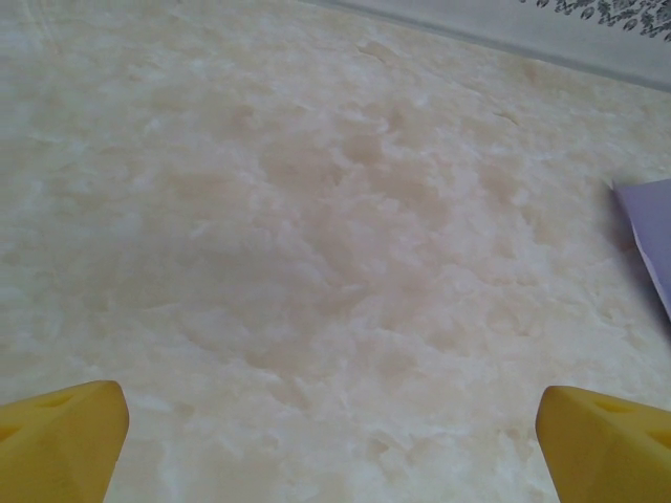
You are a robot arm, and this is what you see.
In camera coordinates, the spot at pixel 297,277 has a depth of thirty centimetres.
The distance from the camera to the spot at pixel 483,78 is forty-six centimetres.
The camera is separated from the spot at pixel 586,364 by thirty-two centimetres.
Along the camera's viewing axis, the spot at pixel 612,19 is fifty centimetres out.
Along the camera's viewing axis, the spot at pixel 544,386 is thirty centimetres out.
